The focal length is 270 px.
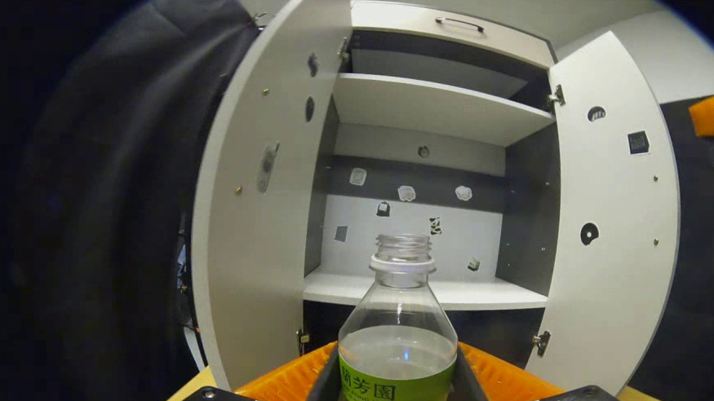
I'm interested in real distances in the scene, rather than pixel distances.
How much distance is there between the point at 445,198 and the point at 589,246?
396 mm

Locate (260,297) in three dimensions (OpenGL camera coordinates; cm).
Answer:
(-9.9, -10.4, -23.1)

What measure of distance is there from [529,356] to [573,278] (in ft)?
0.714

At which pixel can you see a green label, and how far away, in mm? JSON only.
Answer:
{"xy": [397, 376], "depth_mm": 85}

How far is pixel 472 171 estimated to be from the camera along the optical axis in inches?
25.71

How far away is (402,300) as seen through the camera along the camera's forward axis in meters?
0.111

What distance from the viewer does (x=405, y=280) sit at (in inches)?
4.50

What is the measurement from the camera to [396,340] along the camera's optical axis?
3.82 inches

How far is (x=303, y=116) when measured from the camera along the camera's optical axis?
0.998 feet

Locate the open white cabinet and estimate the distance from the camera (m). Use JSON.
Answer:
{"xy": [439, 107], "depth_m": 0.512}

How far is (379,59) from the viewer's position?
57.7cm

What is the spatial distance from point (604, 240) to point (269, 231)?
0.452m

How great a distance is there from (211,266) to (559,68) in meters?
0.690

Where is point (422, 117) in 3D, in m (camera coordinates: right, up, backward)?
(0.148, 0.229, -0.583)

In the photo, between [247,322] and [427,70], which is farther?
[427,70]

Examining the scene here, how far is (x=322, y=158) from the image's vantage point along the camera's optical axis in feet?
1.737

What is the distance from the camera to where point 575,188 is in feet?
1.115

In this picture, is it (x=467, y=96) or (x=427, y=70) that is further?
(x=427, y=70)

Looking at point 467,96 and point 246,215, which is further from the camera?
point 467,96
